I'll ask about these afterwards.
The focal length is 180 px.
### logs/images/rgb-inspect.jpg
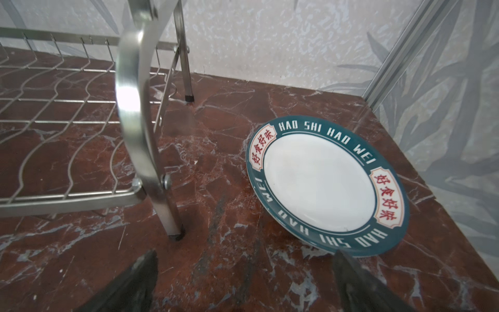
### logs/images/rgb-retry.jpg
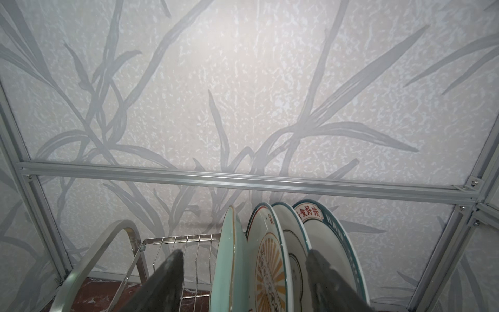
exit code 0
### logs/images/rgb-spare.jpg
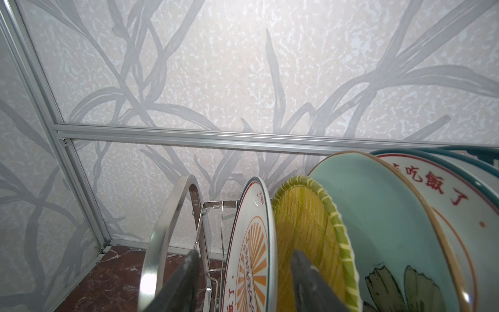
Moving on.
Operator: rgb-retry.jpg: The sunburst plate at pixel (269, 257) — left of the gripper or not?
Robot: no
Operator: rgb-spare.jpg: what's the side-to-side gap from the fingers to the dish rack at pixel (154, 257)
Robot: left 6.4 centimetres
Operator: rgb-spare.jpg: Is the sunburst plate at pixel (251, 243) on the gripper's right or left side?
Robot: right
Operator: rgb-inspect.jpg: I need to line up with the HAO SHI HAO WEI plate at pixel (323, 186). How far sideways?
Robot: right 11.0 centimetres
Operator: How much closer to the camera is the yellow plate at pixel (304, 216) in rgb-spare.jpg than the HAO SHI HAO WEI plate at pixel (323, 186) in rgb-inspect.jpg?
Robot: 5.1 centimetres
